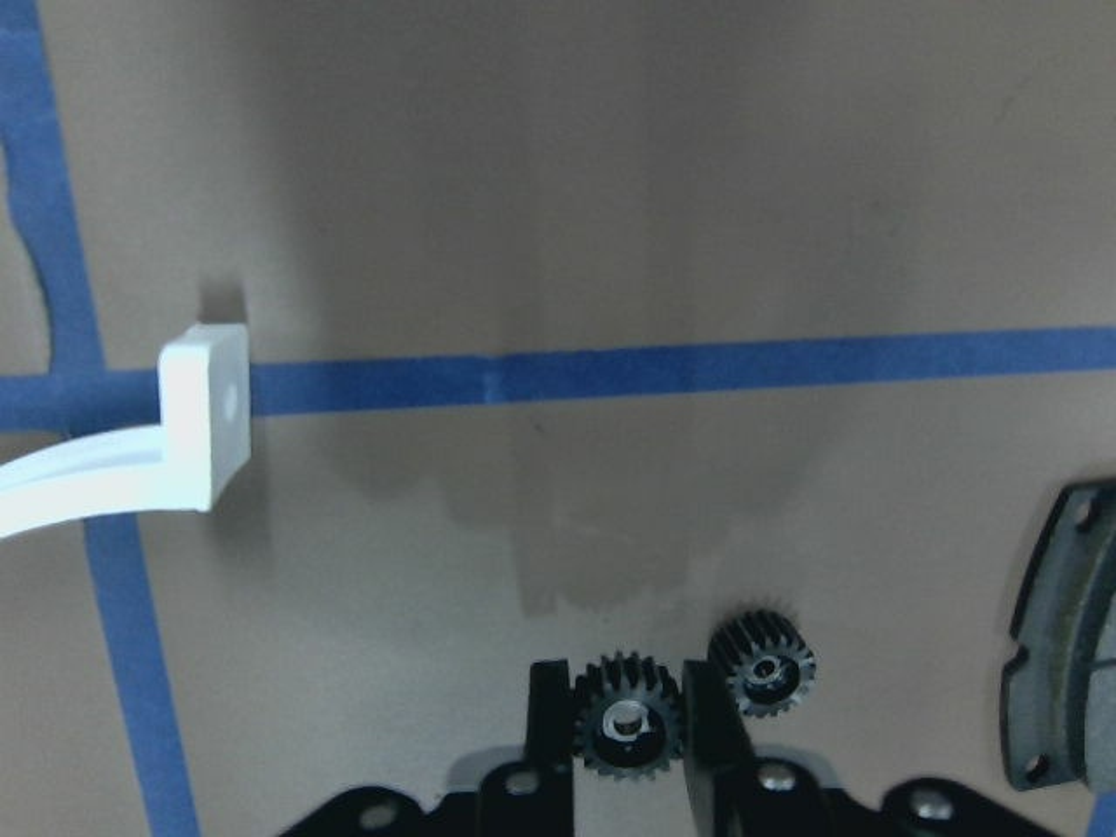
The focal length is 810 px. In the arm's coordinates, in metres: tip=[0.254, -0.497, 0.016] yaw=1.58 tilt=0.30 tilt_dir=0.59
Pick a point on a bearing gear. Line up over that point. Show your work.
Bearing gear: pixel (630, 715)
Going straight down, the gripper lands at: (623, 705)
Offset right in the image ≈ 0.001 m
Offset up in the image ≈ -0.002 m
Image right, in the arm's axes = (cos(yaw), sin(yaw)) = (cos(1.58), sin(1.58)) = (-0.009, 1.000)
Image up, in the arm's axes = (-sin(yaw), cos(yaw)) = (-1.000, -0.009)
Move = offset right · image right + offset up · image up = 0.001 · (-0.009, 1.000) + (-0.002) · (-1.000, -0.009) = (0.002, 0.001) m
Target = tip + move = (0.254, -0.497) + (0.002, 0.001) = (0.256, -0.496) m
Length of the move = √(0.002² + 0.001²) = 0.002 m
Lined up before moving (within 0.02 m)? 0.002 < 0.02, so yes
